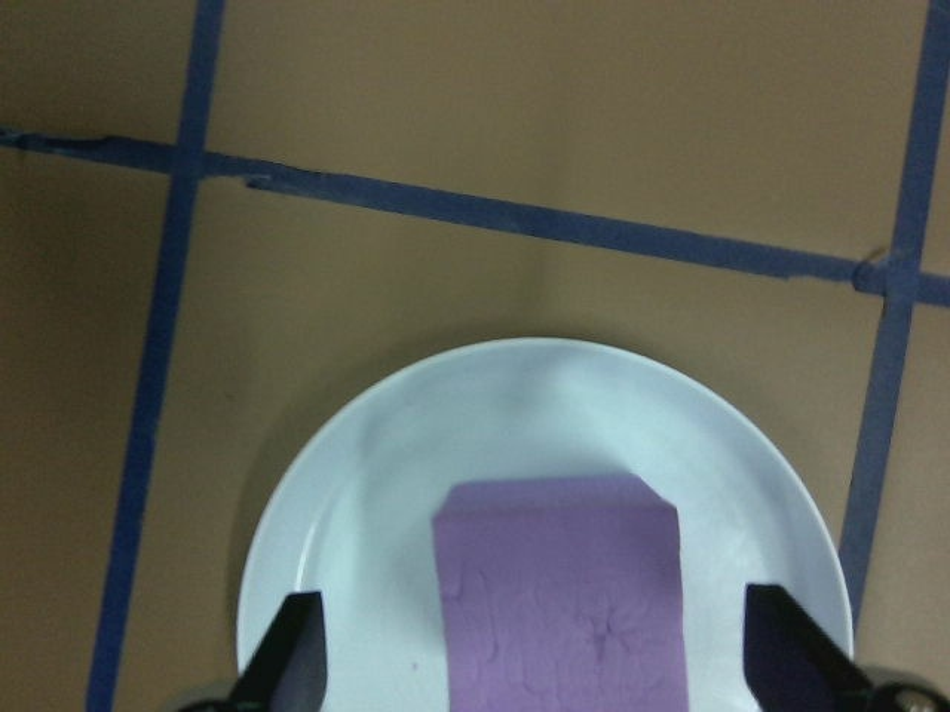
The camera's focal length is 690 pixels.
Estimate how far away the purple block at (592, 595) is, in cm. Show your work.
True span ≈ 6.0 cm
Endpoints: (441, 602), (680, 592)
Span in pixels = sqrt((680 - 441)^2 + (602 - 592)^2) = 239 px
Depth = focal length * true span / span in pixels = 690 * 6.0 / 239 = 17.3 cm
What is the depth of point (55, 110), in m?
0.231
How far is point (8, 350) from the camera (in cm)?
23.3
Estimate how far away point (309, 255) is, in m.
0.226
